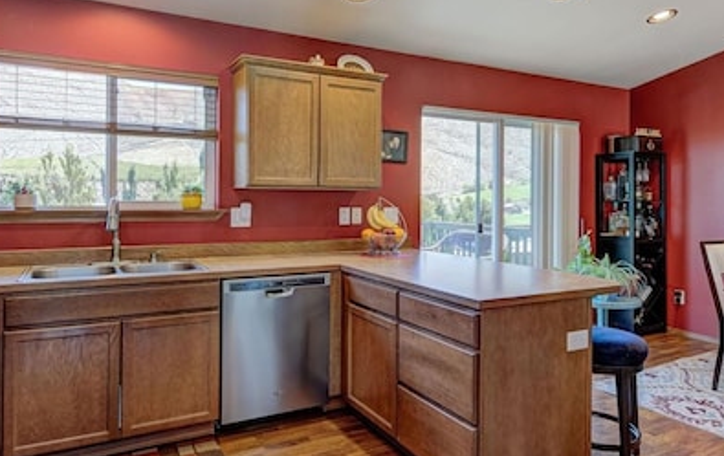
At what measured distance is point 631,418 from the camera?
2.52 m

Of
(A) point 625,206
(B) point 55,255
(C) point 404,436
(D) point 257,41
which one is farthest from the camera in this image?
(A) point 625,206

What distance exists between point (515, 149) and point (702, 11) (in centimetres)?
163

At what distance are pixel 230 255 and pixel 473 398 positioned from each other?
1.91 meters

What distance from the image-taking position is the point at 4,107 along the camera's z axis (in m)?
2.80

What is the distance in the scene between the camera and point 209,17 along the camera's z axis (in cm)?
325

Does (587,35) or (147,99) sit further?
(587,35)

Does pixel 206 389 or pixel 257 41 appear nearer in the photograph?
pixel 206 389

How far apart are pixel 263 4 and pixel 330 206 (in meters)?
1.37

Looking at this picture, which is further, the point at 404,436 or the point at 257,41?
the point at 257,41

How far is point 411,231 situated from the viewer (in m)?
4.02

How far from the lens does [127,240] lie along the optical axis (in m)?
3.09

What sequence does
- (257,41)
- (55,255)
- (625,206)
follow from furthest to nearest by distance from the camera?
(625,206) > (257,41) > (55,255)

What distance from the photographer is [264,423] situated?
2.90 metres

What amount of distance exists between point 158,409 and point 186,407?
0.13m

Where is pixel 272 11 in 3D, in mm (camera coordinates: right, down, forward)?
(-564, -1349, 3254)

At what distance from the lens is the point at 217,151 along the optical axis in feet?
10.9

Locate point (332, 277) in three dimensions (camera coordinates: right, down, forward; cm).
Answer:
(-17, 28, 295)

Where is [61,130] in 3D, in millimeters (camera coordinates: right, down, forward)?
(-1705, -550, 2939)

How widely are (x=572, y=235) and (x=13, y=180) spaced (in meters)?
4.40

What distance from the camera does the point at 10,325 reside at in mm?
2220

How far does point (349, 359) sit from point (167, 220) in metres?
1.38

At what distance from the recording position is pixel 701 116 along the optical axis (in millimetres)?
4736
